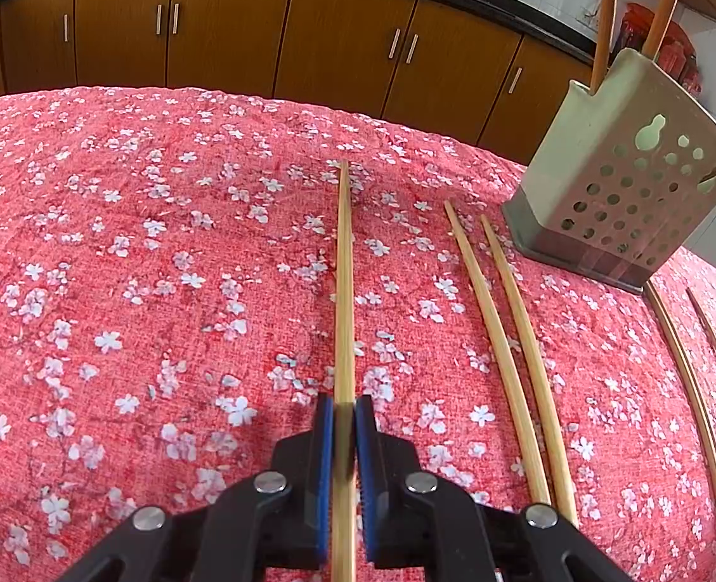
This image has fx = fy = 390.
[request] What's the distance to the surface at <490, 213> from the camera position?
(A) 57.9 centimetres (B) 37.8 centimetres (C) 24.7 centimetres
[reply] C
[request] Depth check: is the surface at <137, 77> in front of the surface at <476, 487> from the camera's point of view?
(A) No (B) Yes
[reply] A
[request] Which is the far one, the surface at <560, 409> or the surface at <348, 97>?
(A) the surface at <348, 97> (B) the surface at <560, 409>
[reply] A
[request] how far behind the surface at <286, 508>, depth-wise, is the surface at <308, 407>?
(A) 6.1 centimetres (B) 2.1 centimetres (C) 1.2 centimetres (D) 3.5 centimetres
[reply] A
